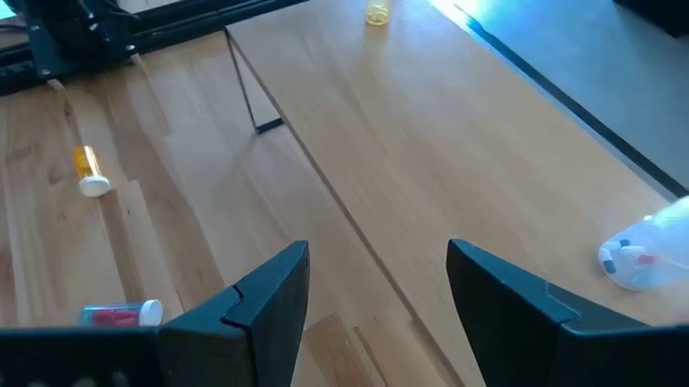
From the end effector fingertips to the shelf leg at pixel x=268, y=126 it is 37.4cm.
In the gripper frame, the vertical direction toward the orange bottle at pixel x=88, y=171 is down.
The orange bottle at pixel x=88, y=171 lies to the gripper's left.
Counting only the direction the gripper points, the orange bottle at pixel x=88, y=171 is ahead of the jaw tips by 26.8cm.
